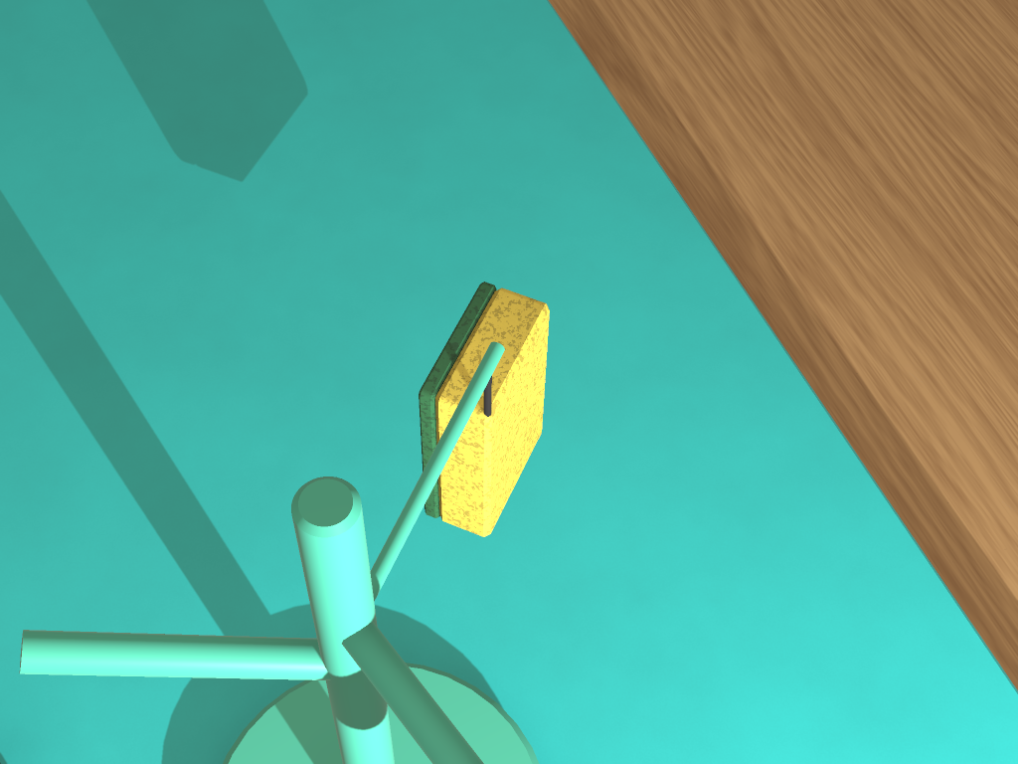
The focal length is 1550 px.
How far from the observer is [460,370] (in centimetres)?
54.3

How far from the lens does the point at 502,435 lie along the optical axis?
55.9 centimetres

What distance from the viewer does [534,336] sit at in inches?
21.80

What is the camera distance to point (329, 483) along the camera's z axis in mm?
399

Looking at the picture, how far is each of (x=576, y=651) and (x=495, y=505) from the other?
95 millimetres

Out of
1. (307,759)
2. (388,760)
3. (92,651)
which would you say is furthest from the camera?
(307,759)

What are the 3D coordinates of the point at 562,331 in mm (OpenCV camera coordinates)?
(26, -24, 746)

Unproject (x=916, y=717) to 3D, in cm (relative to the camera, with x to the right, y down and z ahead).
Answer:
(16.7, 13.8, 63.7)

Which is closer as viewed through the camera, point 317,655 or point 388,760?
point 317,655

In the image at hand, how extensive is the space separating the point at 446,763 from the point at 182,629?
0.267m

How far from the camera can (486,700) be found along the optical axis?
624 mm

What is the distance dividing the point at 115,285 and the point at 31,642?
0.344 m

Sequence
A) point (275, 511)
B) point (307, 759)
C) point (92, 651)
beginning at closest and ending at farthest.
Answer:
point (92, 651)
point (307, 759)
point (275, 511)

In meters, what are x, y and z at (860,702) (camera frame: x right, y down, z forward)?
(0.145, 0.133, 0.641)

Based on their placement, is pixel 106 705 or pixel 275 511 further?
pixel 275 511

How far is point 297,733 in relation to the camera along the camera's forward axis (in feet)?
2.017

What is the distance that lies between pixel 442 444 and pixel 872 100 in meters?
1.303

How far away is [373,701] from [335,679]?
0.022 meters

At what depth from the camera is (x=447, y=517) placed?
23.61 inches

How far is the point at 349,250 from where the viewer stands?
0.772 m

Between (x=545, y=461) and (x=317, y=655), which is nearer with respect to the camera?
(x=317, y=655)

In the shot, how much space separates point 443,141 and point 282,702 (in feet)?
1.063

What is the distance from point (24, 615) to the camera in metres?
0.657
